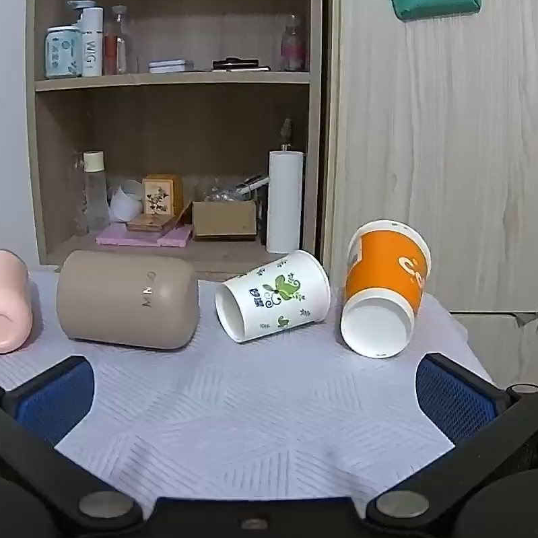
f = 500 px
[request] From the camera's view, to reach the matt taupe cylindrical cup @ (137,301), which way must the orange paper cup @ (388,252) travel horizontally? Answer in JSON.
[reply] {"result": "left"}
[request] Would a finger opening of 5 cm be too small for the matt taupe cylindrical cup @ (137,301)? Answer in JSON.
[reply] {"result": true}
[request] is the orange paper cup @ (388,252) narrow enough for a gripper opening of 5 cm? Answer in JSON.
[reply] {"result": false}
